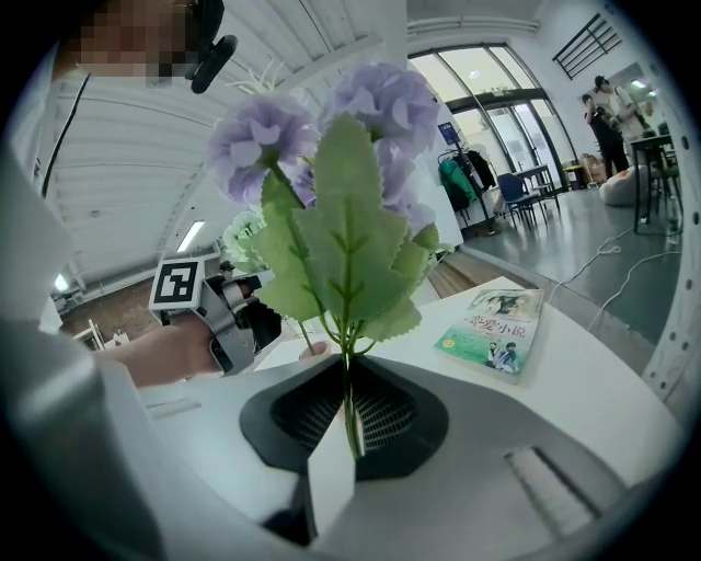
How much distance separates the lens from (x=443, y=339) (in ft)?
0.983

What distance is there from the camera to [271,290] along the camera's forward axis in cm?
9.3

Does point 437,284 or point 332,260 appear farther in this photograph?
point 437,284

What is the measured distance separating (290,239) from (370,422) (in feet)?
0.374

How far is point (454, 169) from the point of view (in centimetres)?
218.3

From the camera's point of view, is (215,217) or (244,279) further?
(215,217)

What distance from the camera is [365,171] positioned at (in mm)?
67

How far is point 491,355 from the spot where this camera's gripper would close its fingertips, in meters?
0.253

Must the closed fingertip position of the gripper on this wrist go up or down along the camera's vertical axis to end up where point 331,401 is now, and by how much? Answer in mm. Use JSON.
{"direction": "down", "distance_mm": 22}

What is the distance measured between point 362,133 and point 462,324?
36.8 cm

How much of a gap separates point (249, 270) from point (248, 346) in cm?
13.3

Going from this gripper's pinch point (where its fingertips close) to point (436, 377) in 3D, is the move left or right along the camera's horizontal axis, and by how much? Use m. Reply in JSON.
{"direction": "right", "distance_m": 0.048}

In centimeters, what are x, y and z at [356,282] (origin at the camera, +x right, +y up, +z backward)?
(0.3, -0.2, -8.4)

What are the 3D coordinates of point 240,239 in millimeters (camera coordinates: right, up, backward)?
(-185, 65, -246)

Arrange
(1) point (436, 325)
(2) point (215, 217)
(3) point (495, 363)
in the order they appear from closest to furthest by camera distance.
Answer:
(3) point (495, 363), (1) point (436, 325), (2) point (215, 217)

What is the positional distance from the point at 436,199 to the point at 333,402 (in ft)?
10.030

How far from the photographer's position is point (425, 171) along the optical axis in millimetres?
2421

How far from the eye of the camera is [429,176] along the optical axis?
2409 mm

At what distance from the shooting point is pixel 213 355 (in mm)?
152

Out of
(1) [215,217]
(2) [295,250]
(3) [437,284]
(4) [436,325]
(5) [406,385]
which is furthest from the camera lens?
(1) [215,217]

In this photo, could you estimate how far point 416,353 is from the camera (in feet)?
1.005

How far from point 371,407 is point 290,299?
7.7 centimetres

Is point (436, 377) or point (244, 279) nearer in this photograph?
point (436, 377)

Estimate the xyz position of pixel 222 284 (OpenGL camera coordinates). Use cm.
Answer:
(-15.2, -0.7, -17.0)

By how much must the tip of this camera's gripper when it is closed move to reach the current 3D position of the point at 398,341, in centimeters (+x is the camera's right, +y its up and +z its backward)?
(12.1, -9.7, -26.4)

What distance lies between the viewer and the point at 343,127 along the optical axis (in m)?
0.061
